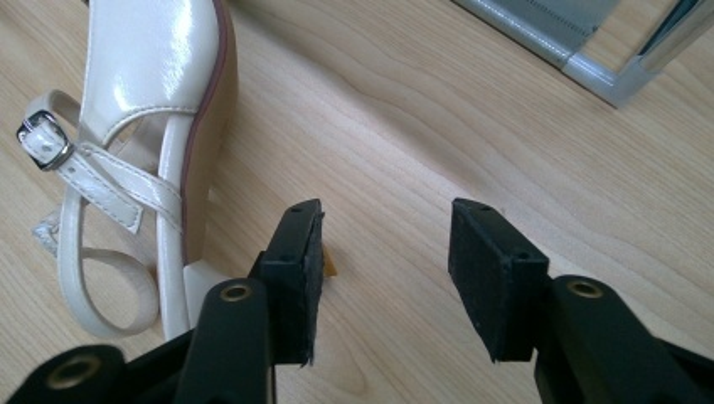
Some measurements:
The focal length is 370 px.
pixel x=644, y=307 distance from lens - 16 centimetres
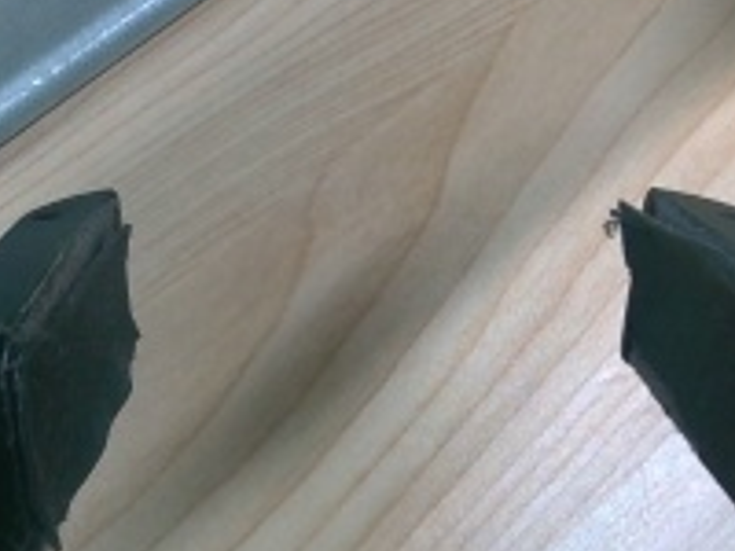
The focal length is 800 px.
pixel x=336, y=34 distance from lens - 17 centimetres
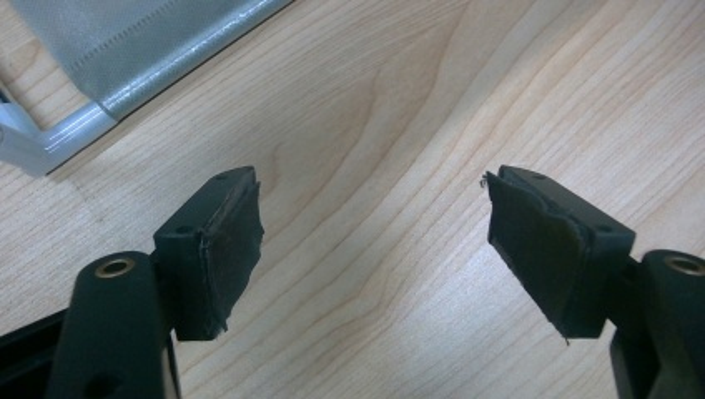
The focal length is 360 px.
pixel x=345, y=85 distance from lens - 15 centimetres
